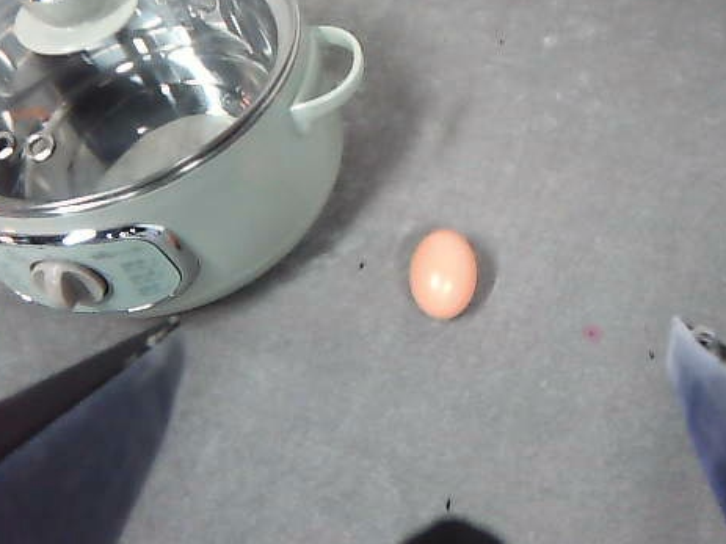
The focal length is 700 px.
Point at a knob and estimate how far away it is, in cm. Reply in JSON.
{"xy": [71, 284], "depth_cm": 38.7}
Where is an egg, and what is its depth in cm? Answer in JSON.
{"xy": [442, 261], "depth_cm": 43.3}
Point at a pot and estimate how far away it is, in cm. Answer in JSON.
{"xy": [140, 138], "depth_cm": 52.8}
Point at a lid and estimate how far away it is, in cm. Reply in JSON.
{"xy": [94, 72], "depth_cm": 48.8}
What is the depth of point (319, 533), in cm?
38.6
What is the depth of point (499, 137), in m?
0.54
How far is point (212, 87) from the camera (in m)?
0.52
